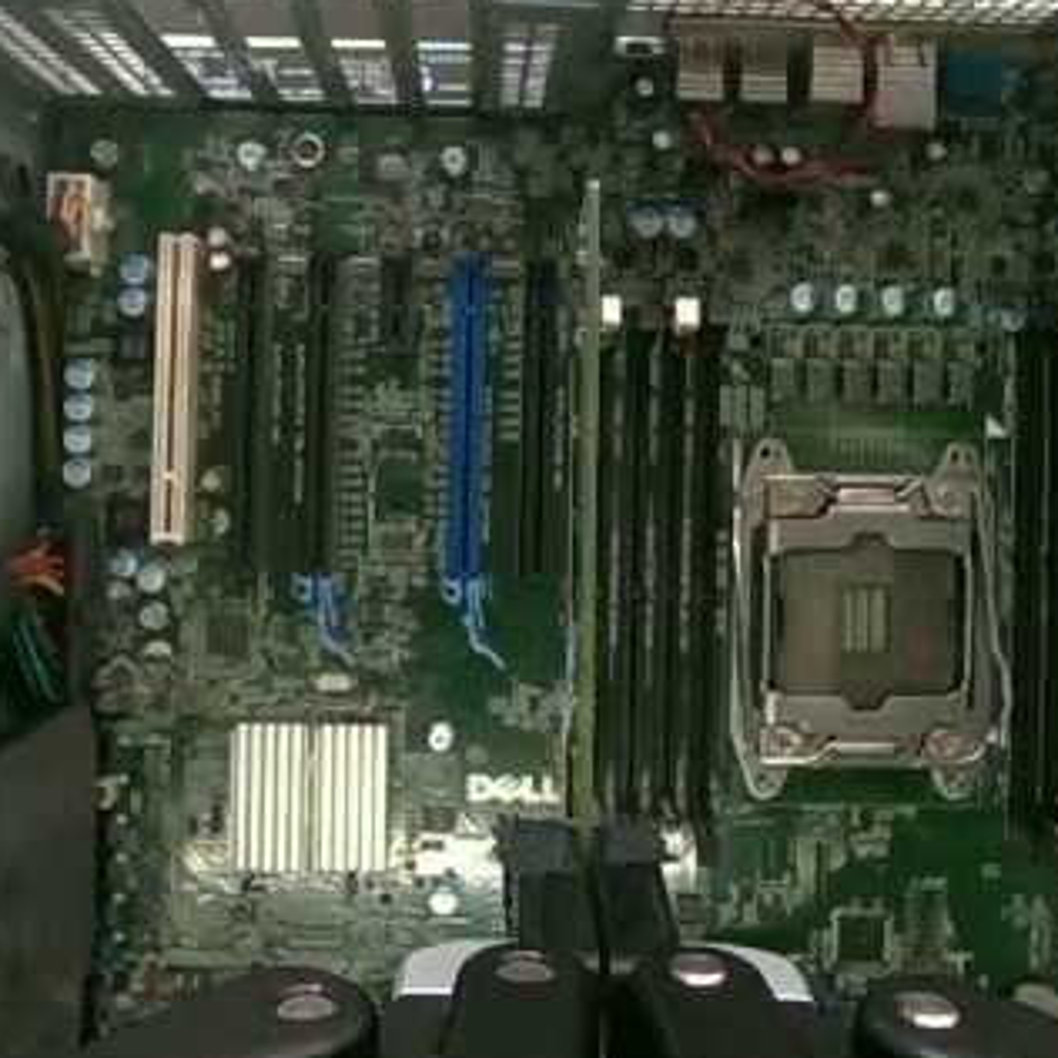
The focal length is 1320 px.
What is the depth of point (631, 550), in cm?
37.7
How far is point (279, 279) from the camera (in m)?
0.379
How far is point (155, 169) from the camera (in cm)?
38.0
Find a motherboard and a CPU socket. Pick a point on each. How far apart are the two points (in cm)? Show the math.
Motherboard: at (671, 457), depth ≈ 37.9 cm
CPU socket: at (865, 661), depth ≈ 37.8 cm
Gap in the image plane ≈ 8.1 cm
Depth gap = 37.9 − 37.8 = 0.1 cm
Straight-line distance = √(gap in the image plane² + depth gap²) = √(8.1² + 0.1²) = 8.1 cm
